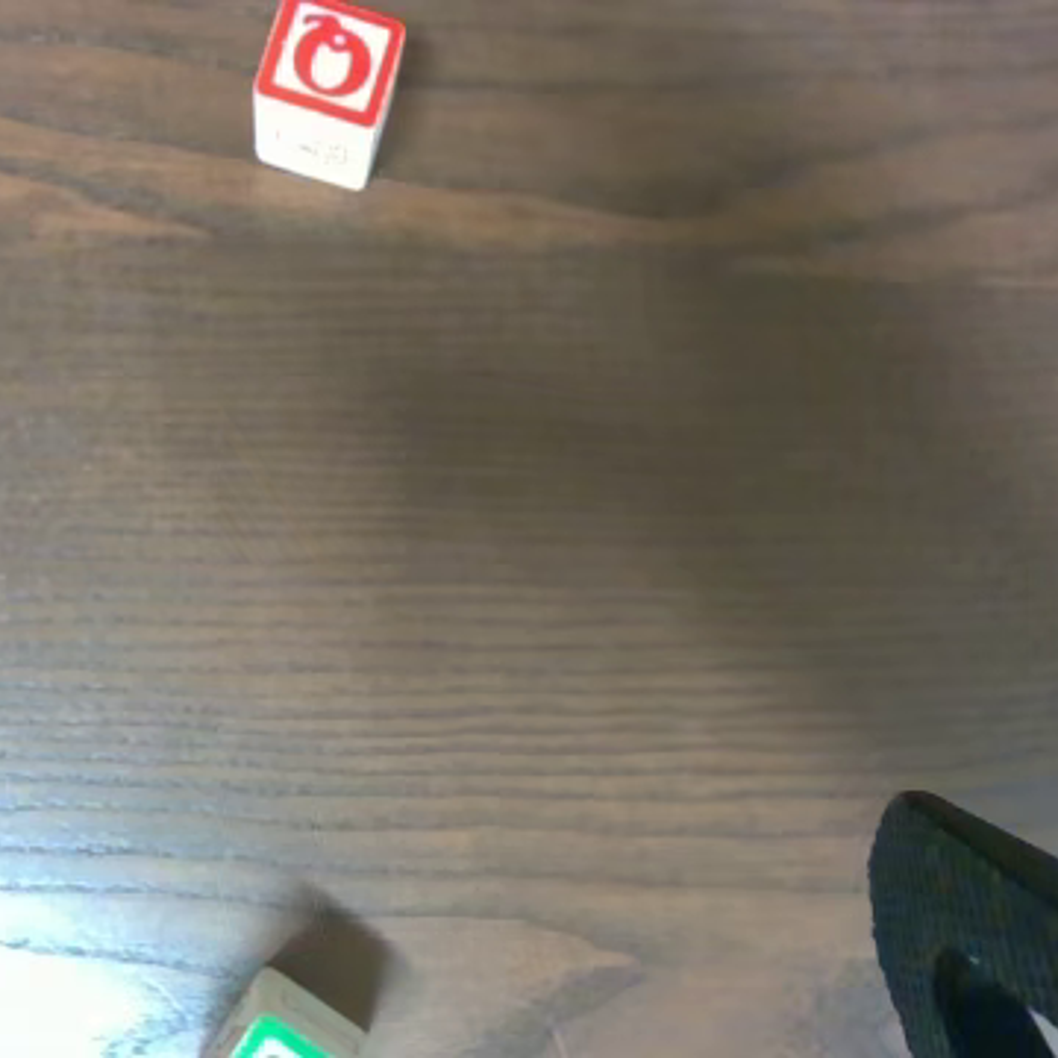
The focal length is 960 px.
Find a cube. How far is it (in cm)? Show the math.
Location: (330, 60)
Edges: (259, 70), (389, 108)
Apparent size = √((389 − 259)² + (108 − 70)²) = 135 px
Real size ≈ 3.1 cm
Depth = focal length × real size / apparent size = 960 × 3.1 / 135 = 22.0 cm
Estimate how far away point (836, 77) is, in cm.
27.1
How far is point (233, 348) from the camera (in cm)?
23.9
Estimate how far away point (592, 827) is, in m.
0.233
